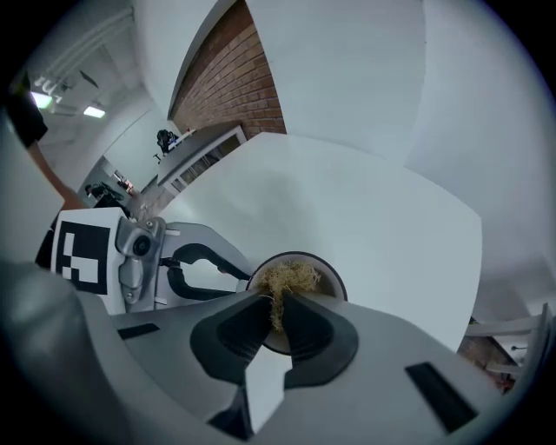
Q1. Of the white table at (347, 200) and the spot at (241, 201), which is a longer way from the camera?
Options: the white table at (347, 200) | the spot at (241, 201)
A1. the spot at (241, 201)

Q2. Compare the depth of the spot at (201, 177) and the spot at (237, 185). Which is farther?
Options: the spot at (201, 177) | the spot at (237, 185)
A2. the spot at (201, 177)

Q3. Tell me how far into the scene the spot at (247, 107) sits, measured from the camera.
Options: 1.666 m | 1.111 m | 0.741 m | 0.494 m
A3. 0.741 m

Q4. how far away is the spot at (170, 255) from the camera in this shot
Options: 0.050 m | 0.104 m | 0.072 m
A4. 0.104 m

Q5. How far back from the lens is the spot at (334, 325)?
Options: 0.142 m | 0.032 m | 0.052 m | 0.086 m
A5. 0.052 m

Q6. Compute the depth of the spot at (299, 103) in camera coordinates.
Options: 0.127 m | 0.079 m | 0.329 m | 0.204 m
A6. 0.329 m

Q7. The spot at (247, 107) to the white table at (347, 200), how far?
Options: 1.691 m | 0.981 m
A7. 0.981 m

